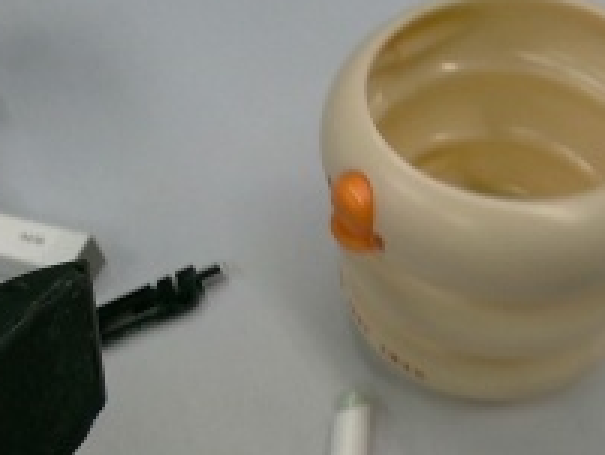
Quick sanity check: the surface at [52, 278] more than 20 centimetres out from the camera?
No.
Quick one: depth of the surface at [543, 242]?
14.5 centimetres.
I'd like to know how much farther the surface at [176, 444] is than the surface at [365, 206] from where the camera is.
6.5 centimetres.
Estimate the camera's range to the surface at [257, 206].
28.1 centimetres.
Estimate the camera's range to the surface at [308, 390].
22.9 centimetres.
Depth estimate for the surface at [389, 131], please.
21.4 centimetres.
